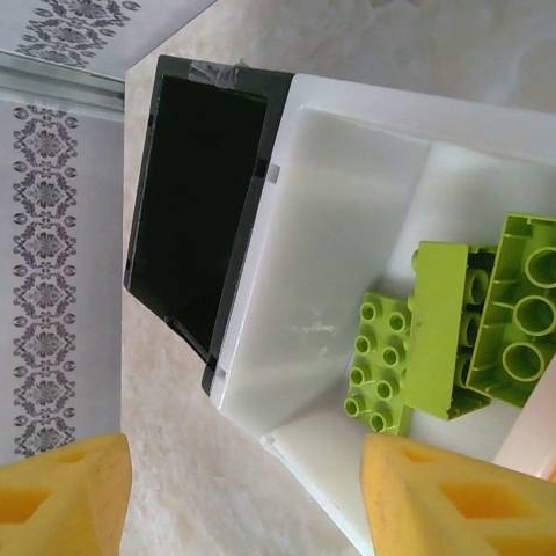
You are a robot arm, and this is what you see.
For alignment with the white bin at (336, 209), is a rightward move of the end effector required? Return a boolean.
True
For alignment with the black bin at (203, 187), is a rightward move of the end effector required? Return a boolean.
False
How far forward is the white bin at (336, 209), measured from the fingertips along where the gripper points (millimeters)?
112 millimeters
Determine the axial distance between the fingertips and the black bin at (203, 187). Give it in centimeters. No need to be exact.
19 centimeters
